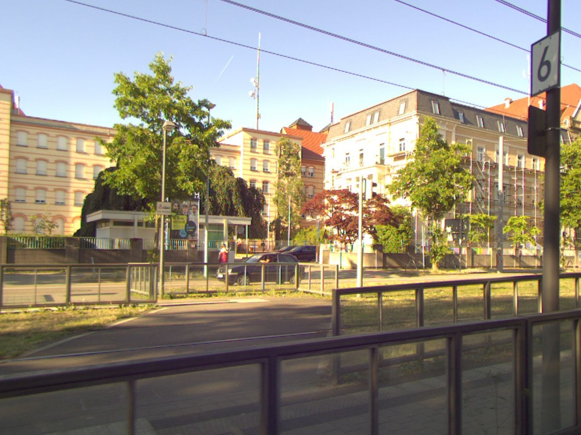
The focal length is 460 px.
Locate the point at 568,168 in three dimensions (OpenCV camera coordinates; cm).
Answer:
(2348, -400, 3934)

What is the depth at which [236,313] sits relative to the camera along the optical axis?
9.16m

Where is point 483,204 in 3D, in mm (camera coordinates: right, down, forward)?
(23230, -1472, 55889)

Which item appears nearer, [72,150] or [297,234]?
[297,234]

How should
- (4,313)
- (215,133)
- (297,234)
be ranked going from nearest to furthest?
(4,313) → (215,133) → (297,234)

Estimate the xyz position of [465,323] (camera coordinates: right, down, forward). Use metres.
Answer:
(3.24, 1.89, 8.54)

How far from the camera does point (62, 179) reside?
70.2m

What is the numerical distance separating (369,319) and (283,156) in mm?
69077

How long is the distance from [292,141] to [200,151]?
177ft

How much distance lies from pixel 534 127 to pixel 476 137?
5660cm

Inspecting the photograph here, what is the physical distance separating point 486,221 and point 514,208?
15842 mm

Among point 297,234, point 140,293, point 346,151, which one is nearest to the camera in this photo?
point 140,293

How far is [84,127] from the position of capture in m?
71.9

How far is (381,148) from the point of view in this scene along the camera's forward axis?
57.5m

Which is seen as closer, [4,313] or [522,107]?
[522,107]

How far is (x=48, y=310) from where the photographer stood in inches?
354

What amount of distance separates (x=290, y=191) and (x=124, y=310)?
6266 centimetres

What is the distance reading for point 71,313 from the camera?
8.57 metres

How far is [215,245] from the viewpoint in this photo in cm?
3272

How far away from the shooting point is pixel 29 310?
348 inches

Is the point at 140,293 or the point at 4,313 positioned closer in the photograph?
the point at 4,313

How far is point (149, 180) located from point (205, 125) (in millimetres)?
3632

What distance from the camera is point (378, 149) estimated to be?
54.5 meters
